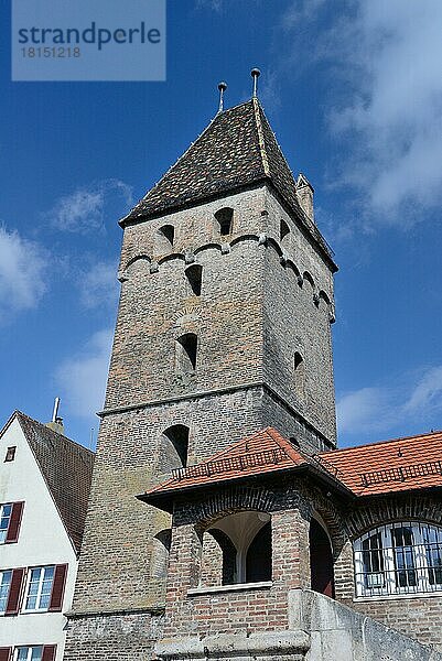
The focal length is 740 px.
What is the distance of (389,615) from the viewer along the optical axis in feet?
43.9

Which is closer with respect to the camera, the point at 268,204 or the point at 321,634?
the point at 321,634

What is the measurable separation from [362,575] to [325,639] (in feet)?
9.76

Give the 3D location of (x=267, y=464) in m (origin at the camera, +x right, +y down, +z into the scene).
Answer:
(0.84, 2.42, 13.42)

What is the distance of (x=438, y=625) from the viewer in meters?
13.0

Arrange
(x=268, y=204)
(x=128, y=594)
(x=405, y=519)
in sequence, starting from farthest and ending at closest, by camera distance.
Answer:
(x=268, y=204), (x=128, y=594), (x=405, y=519)

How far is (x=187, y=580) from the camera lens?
13016 mm

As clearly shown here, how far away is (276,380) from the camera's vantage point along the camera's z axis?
65.2ft

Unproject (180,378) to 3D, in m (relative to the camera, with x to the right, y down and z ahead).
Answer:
(-1.12, 1.31, 20.38)

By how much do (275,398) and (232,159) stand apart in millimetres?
9738

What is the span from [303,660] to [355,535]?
3545 millimetres

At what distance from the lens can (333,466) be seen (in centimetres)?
1622

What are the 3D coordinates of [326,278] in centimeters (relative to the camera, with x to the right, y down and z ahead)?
(373, -184, 2616)

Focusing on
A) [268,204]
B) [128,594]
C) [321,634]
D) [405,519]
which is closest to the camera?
[321,634]

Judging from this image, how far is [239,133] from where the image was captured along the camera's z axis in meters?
27.4

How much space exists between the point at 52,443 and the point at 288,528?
47.3ft

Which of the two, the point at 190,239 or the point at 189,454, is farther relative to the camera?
the point at 190,239

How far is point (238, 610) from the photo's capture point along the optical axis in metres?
12.2

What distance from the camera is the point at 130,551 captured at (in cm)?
1814

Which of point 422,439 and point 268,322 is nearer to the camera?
point 422,439

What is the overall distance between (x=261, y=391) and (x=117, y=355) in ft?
17.4

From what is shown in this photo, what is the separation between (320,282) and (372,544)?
41.1ft

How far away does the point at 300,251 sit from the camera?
24.3 metres
